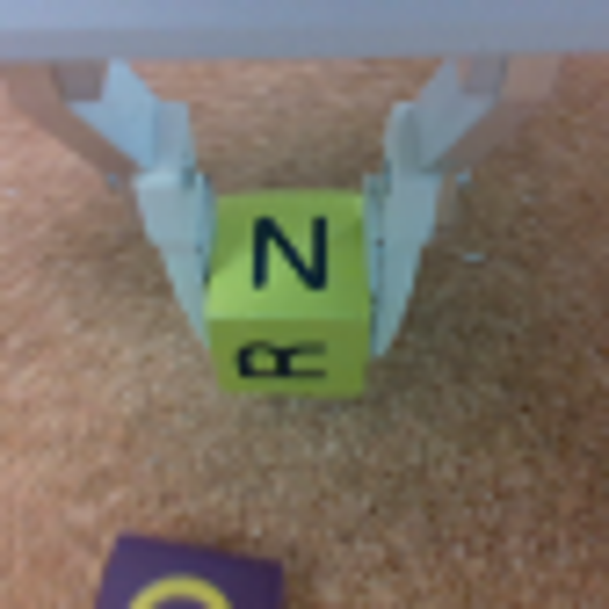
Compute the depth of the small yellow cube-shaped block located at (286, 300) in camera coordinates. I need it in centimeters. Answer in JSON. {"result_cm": 15.9}
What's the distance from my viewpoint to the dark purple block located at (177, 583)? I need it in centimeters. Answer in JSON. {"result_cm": 15.2}
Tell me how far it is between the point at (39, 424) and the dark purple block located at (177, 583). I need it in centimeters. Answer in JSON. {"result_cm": 7.6}
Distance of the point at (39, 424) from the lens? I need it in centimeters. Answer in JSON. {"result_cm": 20.8}
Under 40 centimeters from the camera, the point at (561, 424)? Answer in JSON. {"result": true}
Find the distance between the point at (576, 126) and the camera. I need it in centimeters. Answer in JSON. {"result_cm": 26.9}
